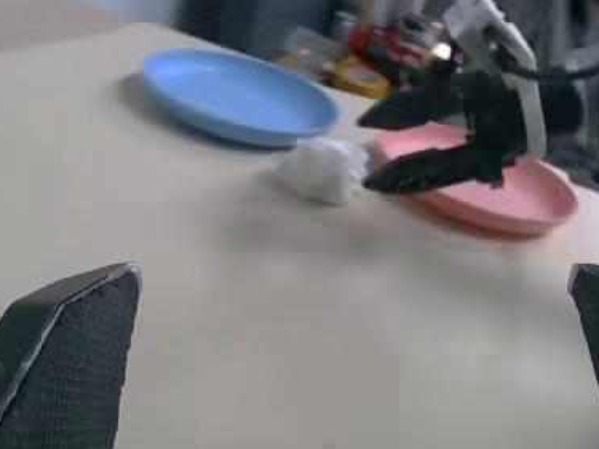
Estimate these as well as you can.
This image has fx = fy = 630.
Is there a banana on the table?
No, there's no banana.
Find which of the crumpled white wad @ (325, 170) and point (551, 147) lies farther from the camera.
crumpled white wad @ (325, 170)
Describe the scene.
A pale tabletop holds a blue plate and a pink plate, with a crumpled white item near them. A dark robotic gripper reaches in from the right, close to the white item. Dark gripper jaws show at the left and right edges, and the background is cluttered and blurry.
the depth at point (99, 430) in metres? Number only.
0.083
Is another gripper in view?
Yes, at the upper right.
